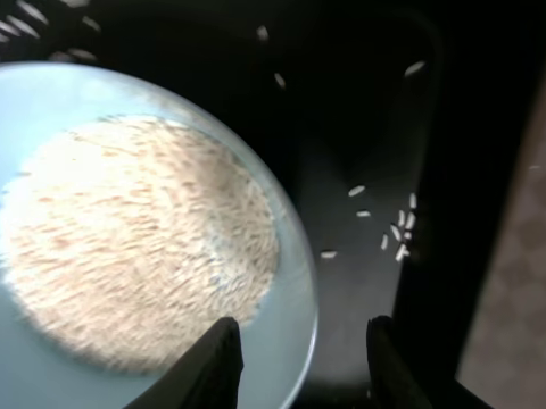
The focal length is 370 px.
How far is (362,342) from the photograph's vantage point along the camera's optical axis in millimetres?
150

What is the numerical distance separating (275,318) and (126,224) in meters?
0.064

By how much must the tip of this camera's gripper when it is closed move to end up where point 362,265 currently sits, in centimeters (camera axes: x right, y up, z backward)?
(2.8, 1.0, -4.6)

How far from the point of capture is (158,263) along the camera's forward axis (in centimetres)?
13.8

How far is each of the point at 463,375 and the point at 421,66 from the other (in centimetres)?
12.7

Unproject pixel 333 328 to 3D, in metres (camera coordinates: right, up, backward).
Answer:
(0.025, -0.051, -0.149)

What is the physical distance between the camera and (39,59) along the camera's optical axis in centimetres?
13.2

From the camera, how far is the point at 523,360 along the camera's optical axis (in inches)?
5.74

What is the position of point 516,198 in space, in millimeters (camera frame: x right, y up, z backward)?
(91, 2, -130)

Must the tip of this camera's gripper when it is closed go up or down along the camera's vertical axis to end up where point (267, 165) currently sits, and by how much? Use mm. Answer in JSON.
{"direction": "up", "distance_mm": 48}

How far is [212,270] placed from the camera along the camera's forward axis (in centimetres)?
13.9

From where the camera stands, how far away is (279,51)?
0.125 metres

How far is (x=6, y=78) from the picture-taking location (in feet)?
0.383

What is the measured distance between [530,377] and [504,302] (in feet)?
0.128

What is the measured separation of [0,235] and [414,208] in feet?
0.488

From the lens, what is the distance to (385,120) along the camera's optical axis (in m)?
0.127

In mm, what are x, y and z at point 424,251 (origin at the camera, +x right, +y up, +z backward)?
(58, -18, -138)

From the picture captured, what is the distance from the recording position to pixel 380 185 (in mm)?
133

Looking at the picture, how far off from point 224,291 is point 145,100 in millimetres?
73

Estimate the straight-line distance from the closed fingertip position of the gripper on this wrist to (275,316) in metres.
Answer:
0.047

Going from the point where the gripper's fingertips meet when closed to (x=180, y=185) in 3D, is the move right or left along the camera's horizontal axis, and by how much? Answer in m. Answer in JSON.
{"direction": "left", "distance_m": 0.039}

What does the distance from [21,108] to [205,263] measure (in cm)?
7.7
